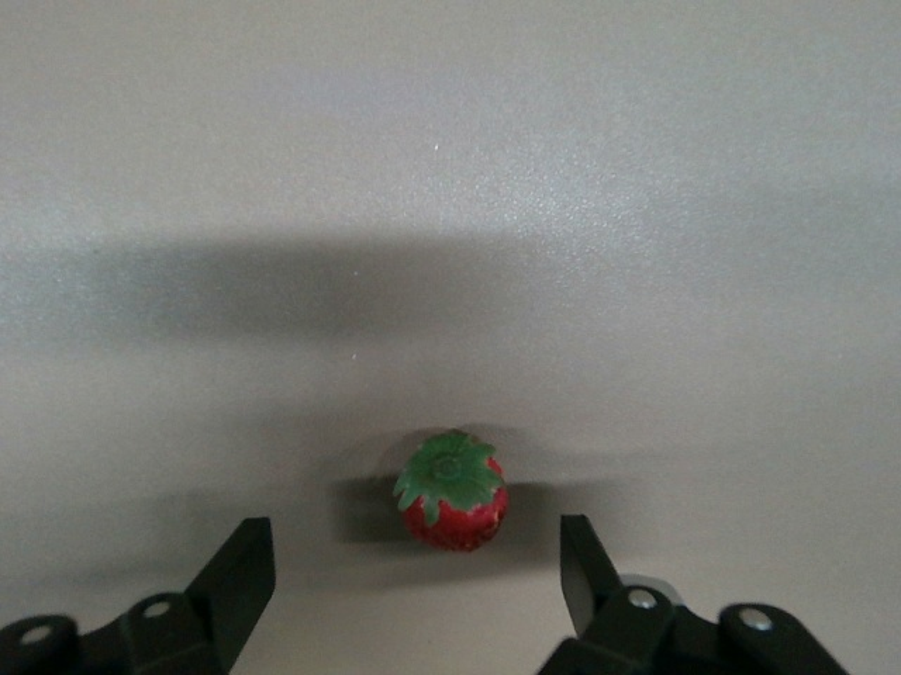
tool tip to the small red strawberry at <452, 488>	2.7 centimetres
